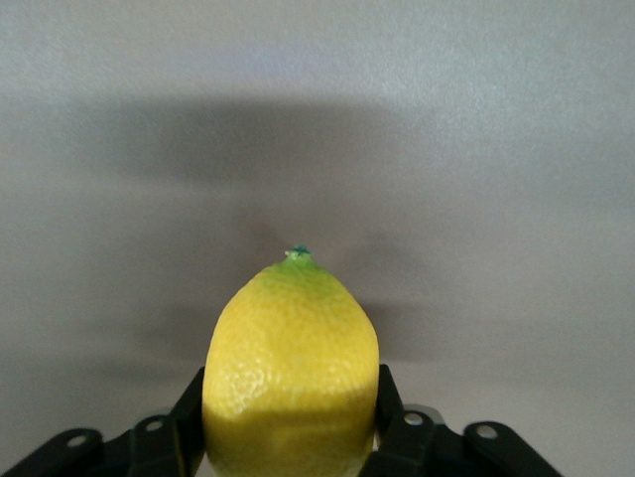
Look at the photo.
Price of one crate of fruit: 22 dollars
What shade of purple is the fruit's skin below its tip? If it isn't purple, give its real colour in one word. Yellow
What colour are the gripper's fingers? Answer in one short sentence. The gripper's fingers are black.
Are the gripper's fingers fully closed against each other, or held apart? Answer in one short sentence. The fingers are held apart, with a lemon between them.
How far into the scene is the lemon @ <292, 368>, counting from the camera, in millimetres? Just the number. 110
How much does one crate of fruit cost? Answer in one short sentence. One crate of fruit costs 22 dollars.
